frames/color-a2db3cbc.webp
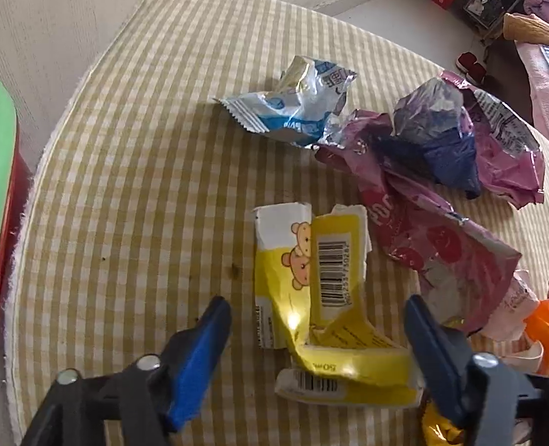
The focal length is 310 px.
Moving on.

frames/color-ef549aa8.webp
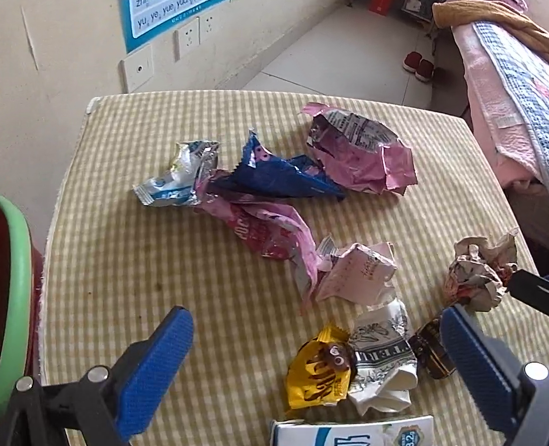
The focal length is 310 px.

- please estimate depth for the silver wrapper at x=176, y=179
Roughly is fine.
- 25 cm from the camera.
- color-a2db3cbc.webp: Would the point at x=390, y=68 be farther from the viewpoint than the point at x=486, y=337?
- yes
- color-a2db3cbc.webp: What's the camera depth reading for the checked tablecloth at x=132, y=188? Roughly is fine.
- Roughly 15 cm from the viewpoint.
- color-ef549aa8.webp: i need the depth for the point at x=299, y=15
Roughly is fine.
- The camera is 123 cm from the point at x=299, y=15.
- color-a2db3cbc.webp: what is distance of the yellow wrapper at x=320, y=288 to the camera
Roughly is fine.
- Approximately 11 cm.
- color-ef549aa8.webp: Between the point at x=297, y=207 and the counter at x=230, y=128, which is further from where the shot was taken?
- The counter at x=230, y=128 is the more distant one.
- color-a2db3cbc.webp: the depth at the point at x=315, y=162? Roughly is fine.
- Depth: 18 cm.
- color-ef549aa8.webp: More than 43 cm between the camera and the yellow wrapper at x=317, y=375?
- no
